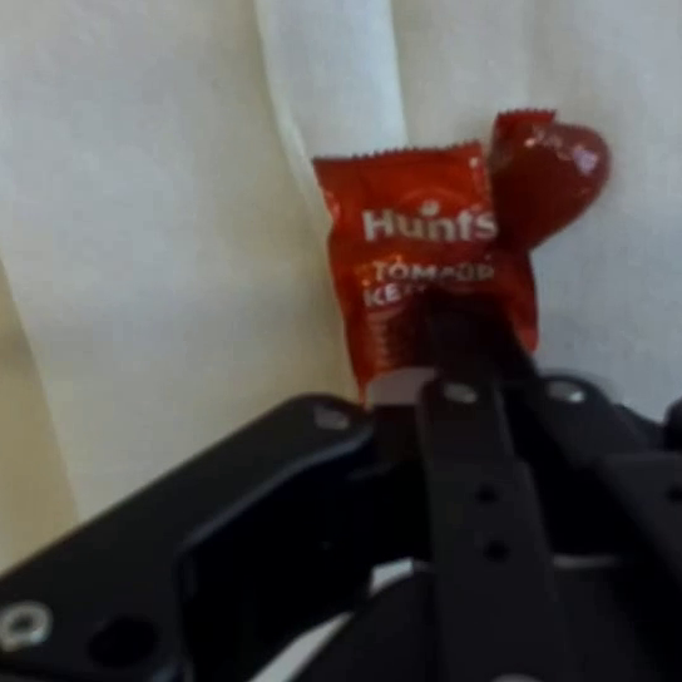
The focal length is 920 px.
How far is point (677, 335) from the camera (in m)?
0.18
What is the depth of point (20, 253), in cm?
16.8
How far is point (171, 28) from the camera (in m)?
0.15
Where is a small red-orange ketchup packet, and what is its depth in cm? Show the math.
Pixel: (413, 241)
Edges: (333, 283), (504, 246)
Size in pixels = sqrt((504 - 333)**2 + (283 - 246)**2) = 175 px
Real size ~ 3.0 cm
Distance = focal length * real size / size in pixels = 920 * 3.0 / 175 = 15.8 cm
